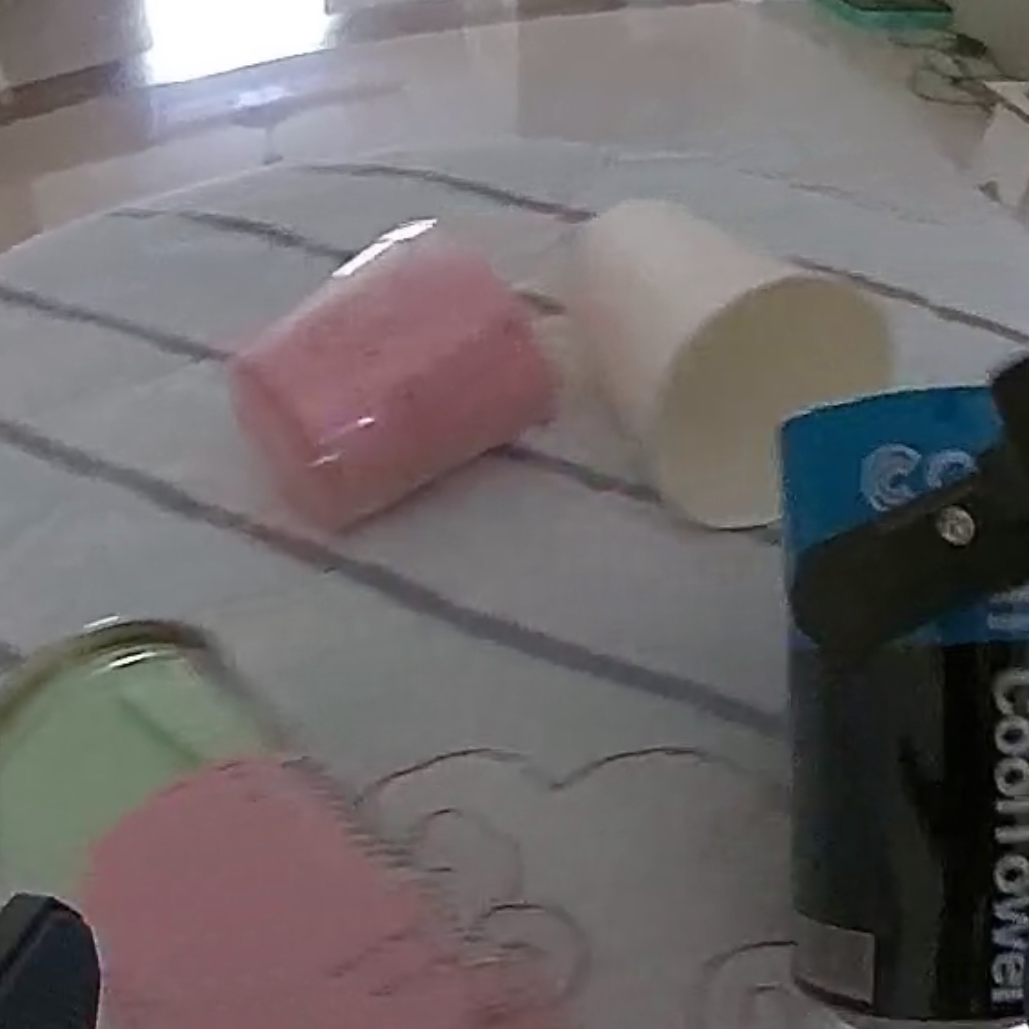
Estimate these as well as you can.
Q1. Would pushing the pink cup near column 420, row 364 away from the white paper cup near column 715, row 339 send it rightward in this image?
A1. No

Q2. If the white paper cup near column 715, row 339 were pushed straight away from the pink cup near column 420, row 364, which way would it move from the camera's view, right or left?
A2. Right

